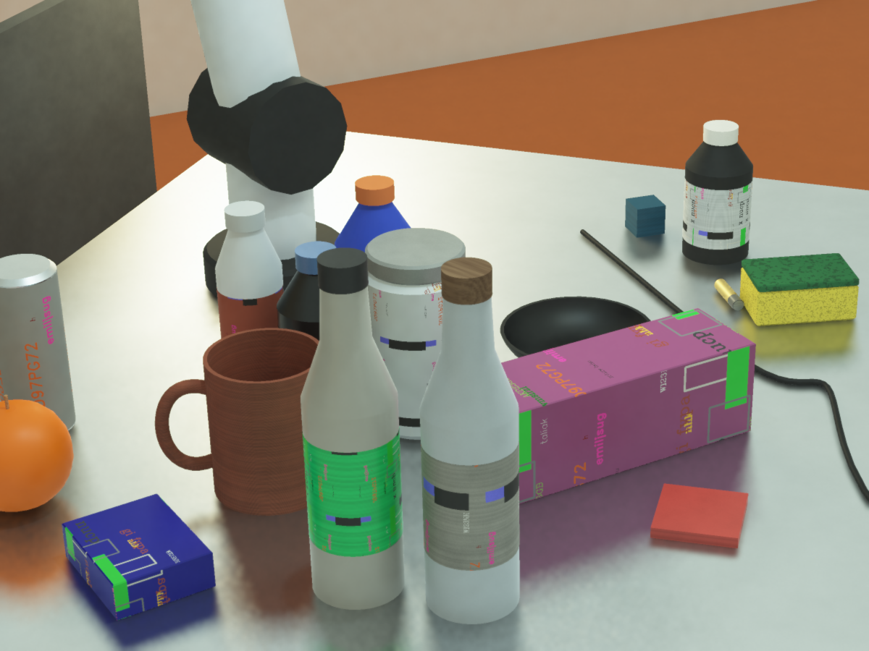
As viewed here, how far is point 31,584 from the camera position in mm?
1193

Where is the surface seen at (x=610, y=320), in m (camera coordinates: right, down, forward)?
(0.143, -0.004, 1.488)

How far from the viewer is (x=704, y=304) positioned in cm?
154.6

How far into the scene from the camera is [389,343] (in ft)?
4.314

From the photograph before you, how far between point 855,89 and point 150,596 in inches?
148.71

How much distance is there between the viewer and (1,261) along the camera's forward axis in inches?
52.38

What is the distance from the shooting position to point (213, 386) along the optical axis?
4.048 ft

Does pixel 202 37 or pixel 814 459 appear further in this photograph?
pixel 202 37

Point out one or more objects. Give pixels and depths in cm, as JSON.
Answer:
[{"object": "bottle", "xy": [470, 459], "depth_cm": 108.9}]

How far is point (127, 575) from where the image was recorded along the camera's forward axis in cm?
115.1

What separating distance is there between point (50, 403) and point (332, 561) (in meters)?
0.310

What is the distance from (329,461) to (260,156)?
1.461ft

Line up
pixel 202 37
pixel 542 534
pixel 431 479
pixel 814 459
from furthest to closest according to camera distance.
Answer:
pixel 202 37, pixel 814 459, pixel 542 534, pixel 431 479

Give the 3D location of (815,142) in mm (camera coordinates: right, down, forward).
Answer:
(898, -433, 4310)

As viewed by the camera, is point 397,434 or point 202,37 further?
point 202,37

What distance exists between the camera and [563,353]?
131.1 cm

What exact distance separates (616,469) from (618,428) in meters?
0.033

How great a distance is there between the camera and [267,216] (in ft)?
5.067
